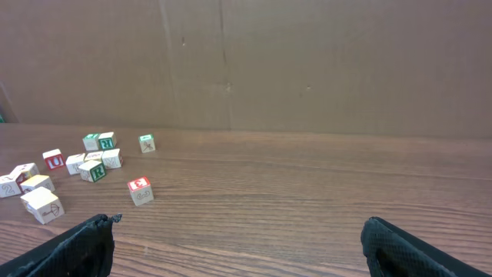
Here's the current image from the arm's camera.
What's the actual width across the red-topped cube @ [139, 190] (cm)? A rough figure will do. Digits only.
3
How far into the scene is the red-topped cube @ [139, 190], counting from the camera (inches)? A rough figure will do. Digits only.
15
